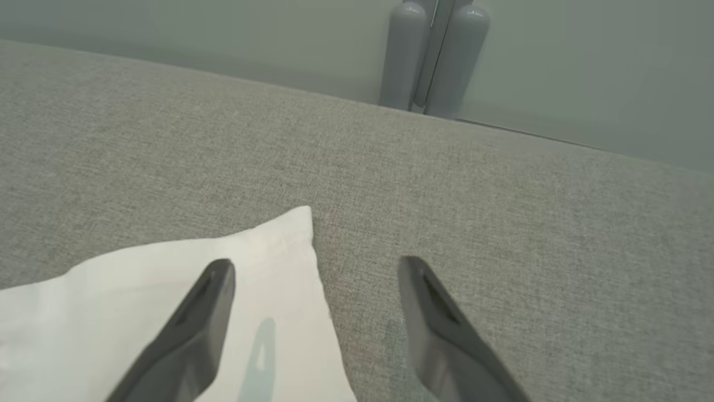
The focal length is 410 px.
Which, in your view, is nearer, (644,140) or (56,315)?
(56,315)

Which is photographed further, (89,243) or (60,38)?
(60,38)

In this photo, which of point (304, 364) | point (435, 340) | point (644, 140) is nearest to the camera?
point (435, 340)

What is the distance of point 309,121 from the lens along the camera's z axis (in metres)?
0.22

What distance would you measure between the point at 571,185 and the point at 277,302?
0.15m

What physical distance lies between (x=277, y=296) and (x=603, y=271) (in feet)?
0.43

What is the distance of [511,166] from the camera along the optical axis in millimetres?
209

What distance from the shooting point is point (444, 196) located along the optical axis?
0.627 feet

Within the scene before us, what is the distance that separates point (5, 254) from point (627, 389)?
251 mm

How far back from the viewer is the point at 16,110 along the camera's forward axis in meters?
0.20

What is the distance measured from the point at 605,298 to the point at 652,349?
0.076ft

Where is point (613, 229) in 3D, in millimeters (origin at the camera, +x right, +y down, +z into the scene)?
(109, 13, 189)

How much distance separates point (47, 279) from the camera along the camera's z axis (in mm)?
150

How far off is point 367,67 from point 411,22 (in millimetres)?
73

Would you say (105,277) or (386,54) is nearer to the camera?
(105,277)

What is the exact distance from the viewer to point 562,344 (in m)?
0.16

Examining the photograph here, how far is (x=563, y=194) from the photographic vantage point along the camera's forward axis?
0.658 ft

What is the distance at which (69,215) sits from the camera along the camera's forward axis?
0.549 ft

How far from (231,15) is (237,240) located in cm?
40.1

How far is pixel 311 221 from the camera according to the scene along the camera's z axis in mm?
177

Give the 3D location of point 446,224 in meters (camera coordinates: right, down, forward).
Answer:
(0.038, 0.011, 0.182)

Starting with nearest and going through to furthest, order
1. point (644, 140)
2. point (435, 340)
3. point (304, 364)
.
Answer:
point (435, 340), point (304, 364), point (644, 140)

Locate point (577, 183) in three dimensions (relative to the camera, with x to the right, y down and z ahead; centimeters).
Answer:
(10.2, -0.7, 20.7)
